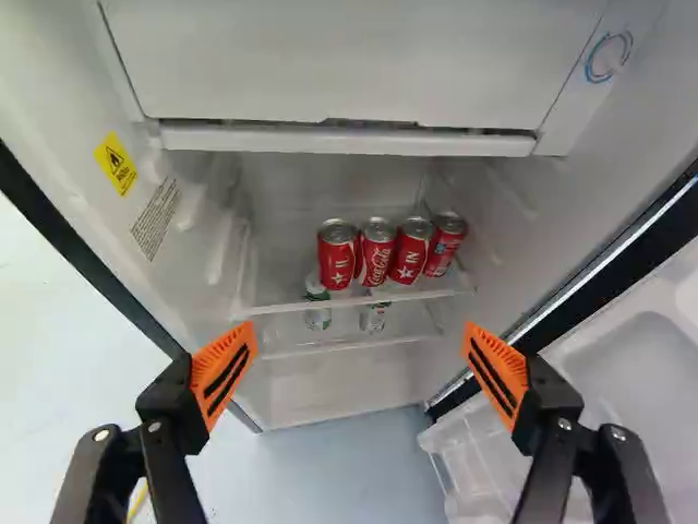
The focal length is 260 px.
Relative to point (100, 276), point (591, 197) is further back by seven centimetres.
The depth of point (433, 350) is sixty-one centimetres.
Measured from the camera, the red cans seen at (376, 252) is thirty-seven centimetres away.
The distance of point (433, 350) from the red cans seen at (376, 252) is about thirty-six centimetres.
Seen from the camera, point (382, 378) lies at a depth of seventy centimetres.
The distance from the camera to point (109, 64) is fifteen centimetres.
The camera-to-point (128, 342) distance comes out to seventy-two centimetres.
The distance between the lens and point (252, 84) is eighteen centimetres.
